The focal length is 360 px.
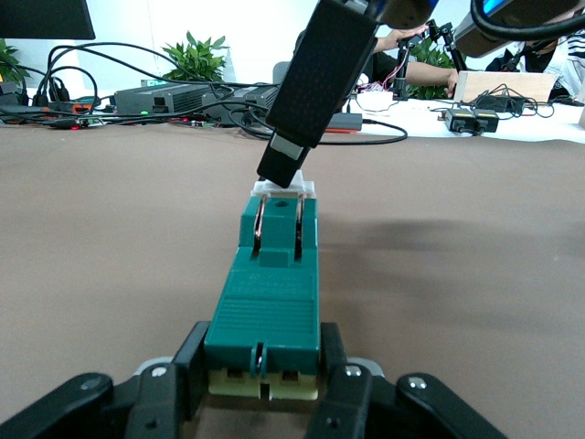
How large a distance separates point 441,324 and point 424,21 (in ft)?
0.600

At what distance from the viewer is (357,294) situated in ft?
0.676

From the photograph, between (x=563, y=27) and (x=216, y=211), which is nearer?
(x=563, y=27)

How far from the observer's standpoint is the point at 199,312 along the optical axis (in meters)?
0.191

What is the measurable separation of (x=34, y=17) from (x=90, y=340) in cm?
81.9

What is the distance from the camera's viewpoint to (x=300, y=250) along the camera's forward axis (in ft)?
0.624

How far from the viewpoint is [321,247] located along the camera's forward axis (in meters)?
0.256

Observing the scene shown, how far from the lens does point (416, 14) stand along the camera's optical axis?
21.4 cm

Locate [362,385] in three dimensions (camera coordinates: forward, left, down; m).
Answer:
(0.108, -0.021, 0.050)

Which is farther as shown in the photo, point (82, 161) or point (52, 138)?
point (52, 138)

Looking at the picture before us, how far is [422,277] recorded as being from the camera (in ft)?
0.730

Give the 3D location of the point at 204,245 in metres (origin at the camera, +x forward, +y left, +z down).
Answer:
(0.256, 0.066, 0.016)

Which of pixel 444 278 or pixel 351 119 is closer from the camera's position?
pixel 444 278

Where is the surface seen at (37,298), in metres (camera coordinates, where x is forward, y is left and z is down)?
(0.198, 0.145, 0.042)

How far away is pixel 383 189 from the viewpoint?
36.5 centimetres

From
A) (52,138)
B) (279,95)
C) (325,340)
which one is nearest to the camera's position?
(325,340)

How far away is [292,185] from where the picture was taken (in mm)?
226

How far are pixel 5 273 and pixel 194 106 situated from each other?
23.46 inches

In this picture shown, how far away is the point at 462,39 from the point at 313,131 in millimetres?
118

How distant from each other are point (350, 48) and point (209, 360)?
155 mm

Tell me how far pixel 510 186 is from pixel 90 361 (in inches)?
16.14

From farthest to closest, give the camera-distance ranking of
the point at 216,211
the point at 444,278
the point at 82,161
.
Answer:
the point at 82,161
the point at 216,211
the point at 444,278

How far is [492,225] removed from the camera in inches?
11.57
